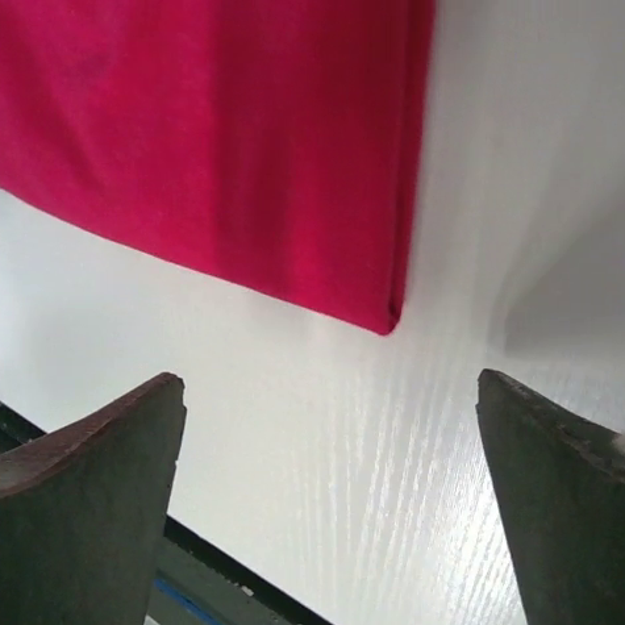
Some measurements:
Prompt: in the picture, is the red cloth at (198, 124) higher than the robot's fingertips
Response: Yes.

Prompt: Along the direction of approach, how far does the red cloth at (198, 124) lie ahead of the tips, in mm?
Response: 60mm.

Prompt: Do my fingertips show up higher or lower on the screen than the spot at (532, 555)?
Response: Higher.

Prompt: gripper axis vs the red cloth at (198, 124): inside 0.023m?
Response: No.

